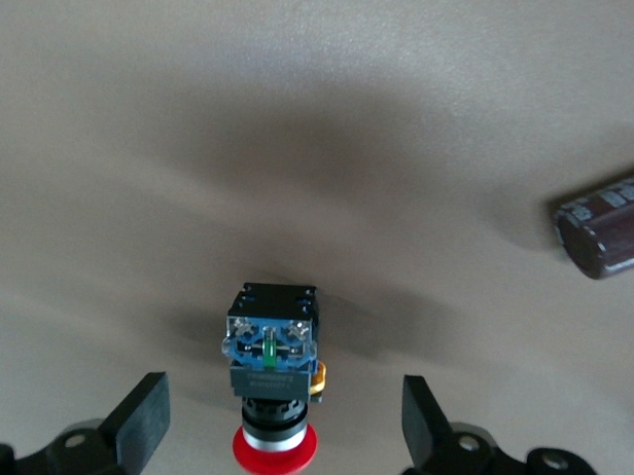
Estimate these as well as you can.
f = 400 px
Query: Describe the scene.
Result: A push-button switch with a red head and a blue and black body lies on a plain pale surface, between two black gripper fingers at the bottom. A dark brown cylinder with light markings is partly in view on the right. Soft shadows fall across the surface.
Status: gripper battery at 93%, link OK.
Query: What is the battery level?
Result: 93%
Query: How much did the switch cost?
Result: I can't tell its price from the photo.
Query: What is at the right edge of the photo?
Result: It is a dark brown cylinder with pale markings, which looks like a capacitor.
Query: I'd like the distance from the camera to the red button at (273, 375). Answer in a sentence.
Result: From the look of it, the red button at (273, 375) is 154 millimetres from the camera.
